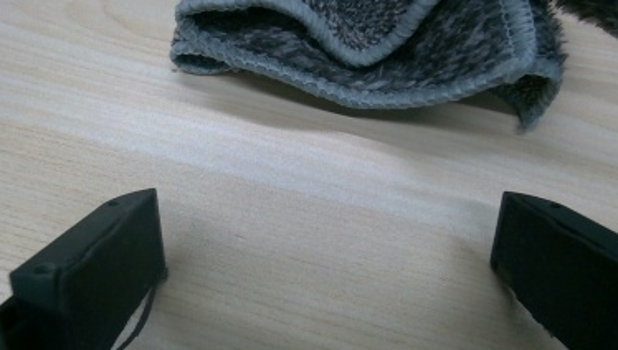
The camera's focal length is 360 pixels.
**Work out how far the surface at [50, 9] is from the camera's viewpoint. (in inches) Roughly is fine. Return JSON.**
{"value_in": 6}

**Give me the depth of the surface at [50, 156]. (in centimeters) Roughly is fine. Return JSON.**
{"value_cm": 11}

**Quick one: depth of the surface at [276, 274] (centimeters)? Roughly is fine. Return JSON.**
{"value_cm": 10}

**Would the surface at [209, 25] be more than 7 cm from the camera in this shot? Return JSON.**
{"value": true}

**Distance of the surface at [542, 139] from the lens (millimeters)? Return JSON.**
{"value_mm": 125}

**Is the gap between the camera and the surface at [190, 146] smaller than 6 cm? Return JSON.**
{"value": false}

